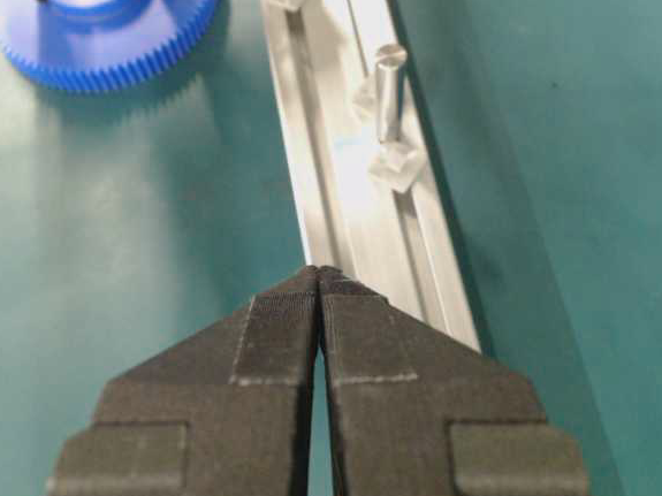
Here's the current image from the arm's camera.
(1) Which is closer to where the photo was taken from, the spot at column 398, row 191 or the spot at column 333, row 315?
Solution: the spot at column 333, row 315
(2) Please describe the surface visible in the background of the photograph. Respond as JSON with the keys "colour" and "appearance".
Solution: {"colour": "dark green", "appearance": "flat and smooth"}
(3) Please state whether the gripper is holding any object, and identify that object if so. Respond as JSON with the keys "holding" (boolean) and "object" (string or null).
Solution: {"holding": false, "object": null}
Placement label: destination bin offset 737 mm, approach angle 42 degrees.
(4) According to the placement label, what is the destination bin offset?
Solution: 737 mm
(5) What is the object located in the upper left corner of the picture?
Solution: A blue toothed gear
